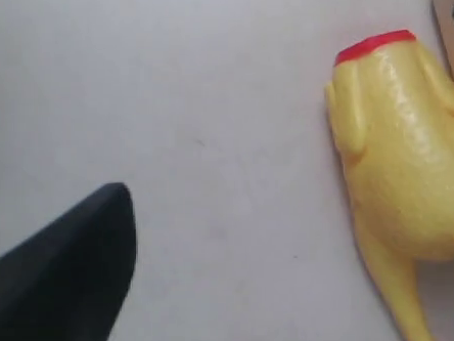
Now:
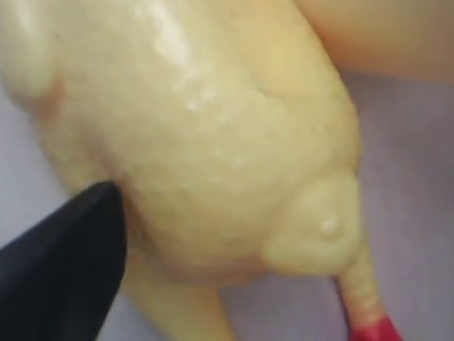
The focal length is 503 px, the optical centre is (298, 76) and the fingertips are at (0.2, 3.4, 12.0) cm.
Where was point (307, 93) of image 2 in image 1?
out of view
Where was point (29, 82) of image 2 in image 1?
[355, 145]
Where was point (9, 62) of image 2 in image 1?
[348, 136]
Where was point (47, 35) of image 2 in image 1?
[366, 126]
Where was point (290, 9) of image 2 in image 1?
out of view
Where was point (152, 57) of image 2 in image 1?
[411, 139]
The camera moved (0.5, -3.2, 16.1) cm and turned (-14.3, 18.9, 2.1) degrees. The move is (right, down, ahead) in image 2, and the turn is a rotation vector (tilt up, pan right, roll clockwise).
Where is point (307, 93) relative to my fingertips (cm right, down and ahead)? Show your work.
Match in image 1: out of view, so can't triangulate
Depth by eye ≈ 12.2 cm
Right of the camera = (x - centre x) * depth / focal length = (307 - 298) * 12.2 / 503 = 0.2 cm
Down from the camera = (y - centre y) * depth / focal length = (93 - 76) * 12.2 / 503 = 0.4 cm
From the fingertips = (right, down, depth) - fingertips = (0.2, 0.4, 12.2) - (0.2, 3.4, 12.0) = (0.0, -3.0, 0.2) cm
Would the fingertips close on that exact spot? no
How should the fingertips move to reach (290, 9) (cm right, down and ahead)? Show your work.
Match in image 1: out of view, so can't triangulate
Depth by eye ≈ 13.7 cm
Right of the camera = (x - centre x) * depth / focal length = (290 - 298) * 13.7 / 503 = -0.2 cm
Down from the camera = (y - centre y) * depth / focal length = (9 - 76) * 13.7 / 503 = -1.8 cm
From the fingertips = (right, down, depth) - fingertips = (-0.2, -1.8, 13.7) - (0.2, 3.4, 12.0) = (-0.4, -5.2, 1.7) cm
Would the fingertips close on that exact spot? no
